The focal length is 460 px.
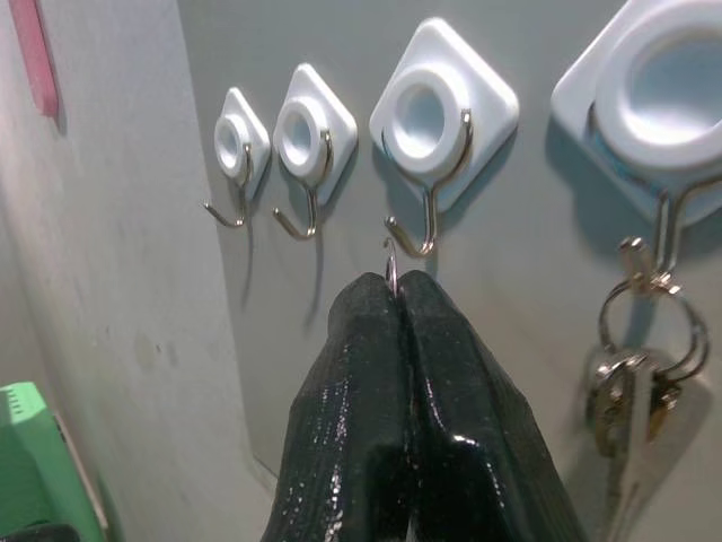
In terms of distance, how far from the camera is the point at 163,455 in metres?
0.55

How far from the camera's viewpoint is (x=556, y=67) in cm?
10.4

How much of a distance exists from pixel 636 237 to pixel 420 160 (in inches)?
2.32

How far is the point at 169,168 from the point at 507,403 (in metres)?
0.31

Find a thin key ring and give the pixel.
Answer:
(389, 262)

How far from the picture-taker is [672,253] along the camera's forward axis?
0.295 feet

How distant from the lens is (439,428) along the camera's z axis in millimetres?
60

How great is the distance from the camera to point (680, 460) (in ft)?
0.31

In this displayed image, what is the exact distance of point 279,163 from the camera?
20.0 cm

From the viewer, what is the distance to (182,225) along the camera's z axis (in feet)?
1.06

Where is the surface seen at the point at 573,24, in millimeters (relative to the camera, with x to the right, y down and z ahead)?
(46, -52, 99)

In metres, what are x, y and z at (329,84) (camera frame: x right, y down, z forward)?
(-0.011, -0.064, 0.163)

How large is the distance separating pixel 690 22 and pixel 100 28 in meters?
0.39

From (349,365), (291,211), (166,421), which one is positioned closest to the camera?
(349,365)

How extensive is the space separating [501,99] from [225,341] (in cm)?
24.4

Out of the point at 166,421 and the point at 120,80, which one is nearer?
the point at 120,80

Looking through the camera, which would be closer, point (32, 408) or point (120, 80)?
point (120, 80)

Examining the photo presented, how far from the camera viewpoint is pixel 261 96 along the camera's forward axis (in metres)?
0.20
